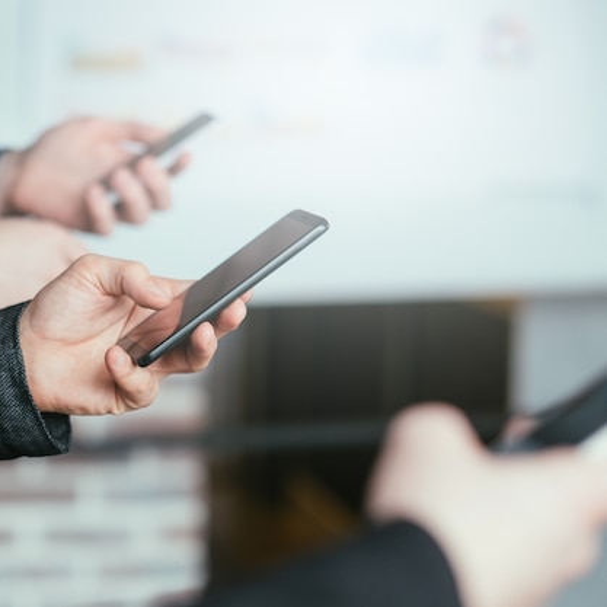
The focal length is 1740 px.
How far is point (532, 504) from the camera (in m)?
1.21
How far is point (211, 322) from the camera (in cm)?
100.9
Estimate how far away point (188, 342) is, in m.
1.02
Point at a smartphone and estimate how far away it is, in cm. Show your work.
Pixel: (221, 286)
Edges: (130, 354), (318, 216)
Apparent size = sqrt((318 - 130)**2 + (354 - 216)**2) = 233 px
Physical size ~ 13.5 cm
Depth = focal length * physical size / apparent size = 1740 * 13.5 / 233 = 100.8 cm
